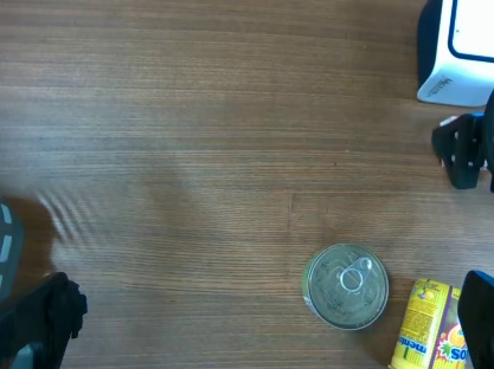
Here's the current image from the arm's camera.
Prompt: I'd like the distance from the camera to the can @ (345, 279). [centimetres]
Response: 34.8 cm

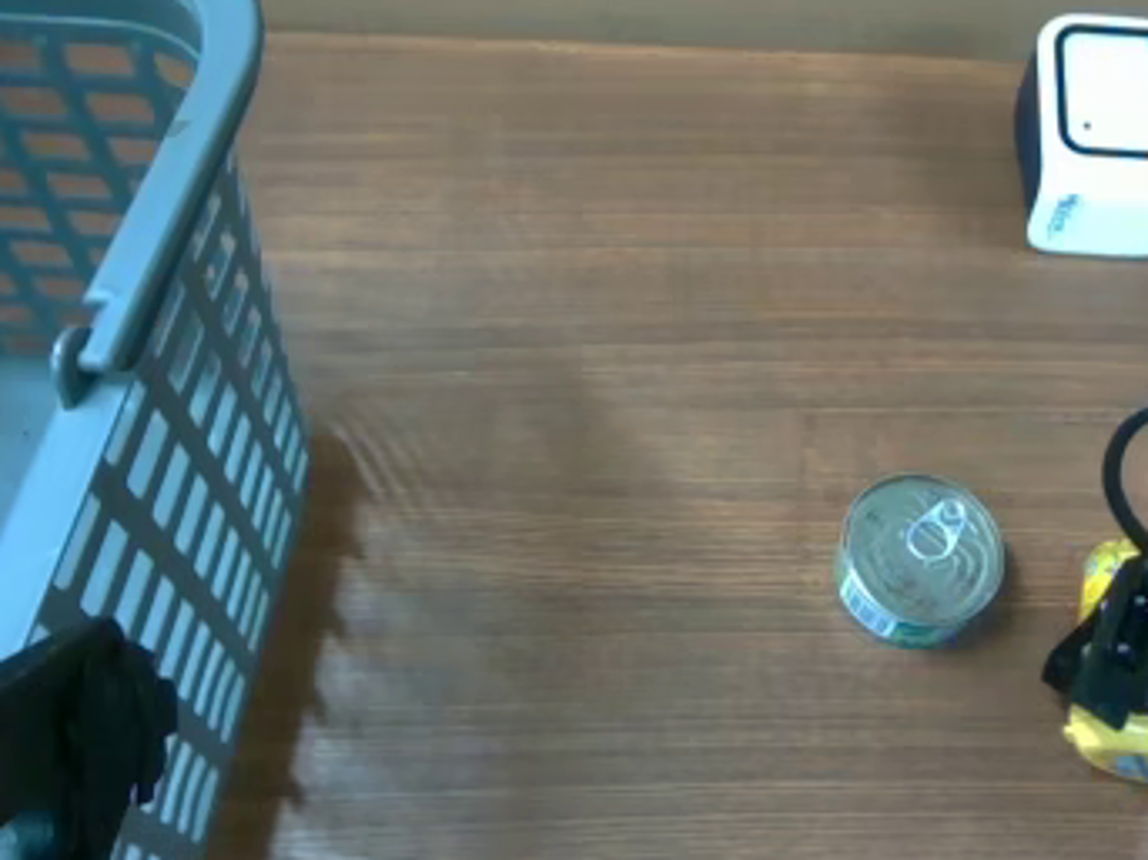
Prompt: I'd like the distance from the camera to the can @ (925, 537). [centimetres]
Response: 50.8 cm

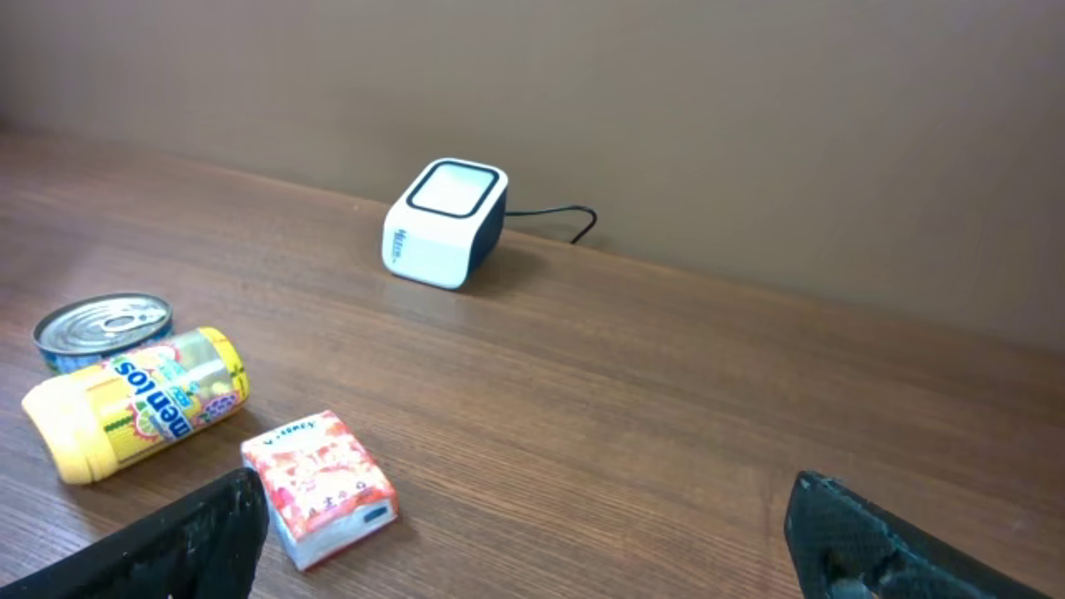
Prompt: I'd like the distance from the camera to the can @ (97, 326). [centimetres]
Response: 35.1 cm

